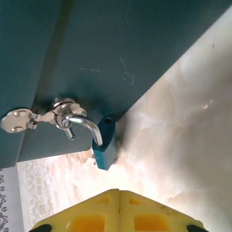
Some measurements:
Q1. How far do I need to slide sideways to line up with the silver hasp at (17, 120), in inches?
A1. 1.7in to the left

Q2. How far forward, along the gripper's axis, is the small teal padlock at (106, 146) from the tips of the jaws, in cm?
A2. 3.7cm

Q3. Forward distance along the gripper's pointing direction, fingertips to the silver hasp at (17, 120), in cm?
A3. 1.5cm

